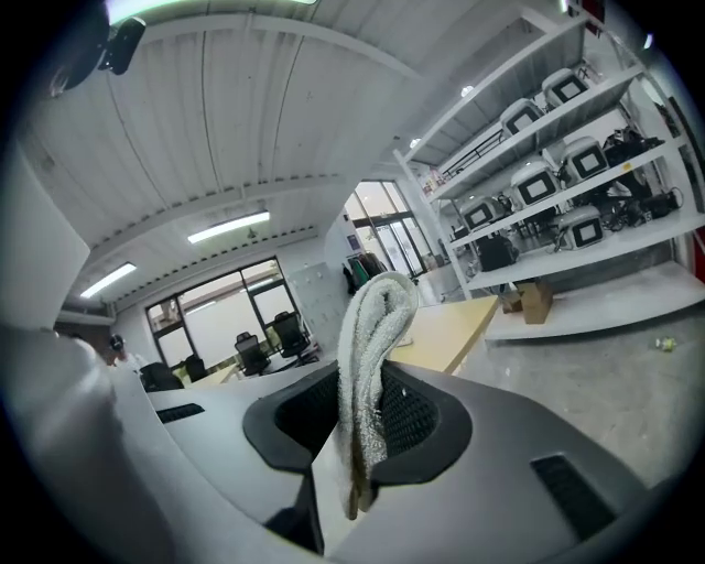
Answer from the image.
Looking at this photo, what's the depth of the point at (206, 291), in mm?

about 3016 mm

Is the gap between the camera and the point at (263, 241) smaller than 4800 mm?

yep

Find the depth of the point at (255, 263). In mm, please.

about 3580 mm

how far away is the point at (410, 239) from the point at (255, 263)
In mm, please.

about 5224 mm

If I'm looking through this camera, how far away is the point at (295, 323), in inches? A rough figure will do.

about 119 in

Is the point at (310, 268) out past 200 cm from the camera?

yep

